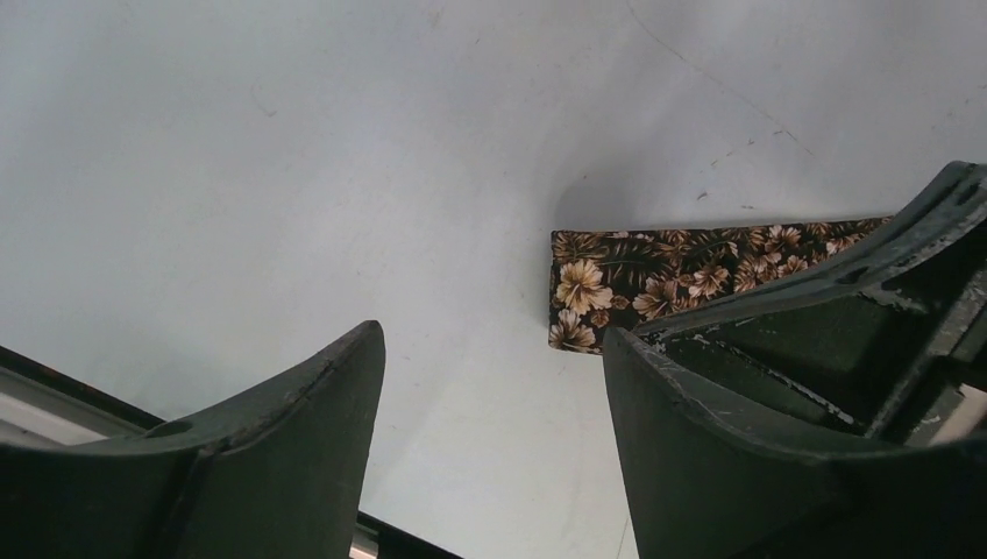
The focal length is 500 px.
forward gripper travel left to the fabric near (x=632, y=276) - 3.5 inches
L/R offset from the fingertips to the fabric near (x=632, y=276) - right 2.9 inches
